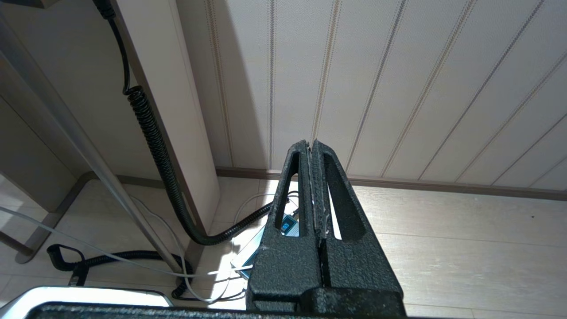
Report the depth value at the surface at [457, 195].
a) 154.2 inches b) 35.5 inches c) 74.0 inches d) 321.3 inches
b)
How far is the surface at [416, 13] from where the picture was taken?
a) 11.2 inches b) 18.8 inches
b)
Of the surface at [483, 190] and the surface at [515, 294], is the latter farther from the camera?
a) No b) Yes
a)
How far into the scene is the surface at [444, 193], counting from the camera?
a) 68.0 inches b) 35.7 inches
b)
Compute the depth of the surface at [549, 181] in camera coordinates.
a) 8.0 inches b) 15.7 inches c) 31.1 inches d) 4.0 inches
c)
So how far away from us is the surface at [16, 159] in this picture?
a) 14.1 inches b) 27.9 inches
b)
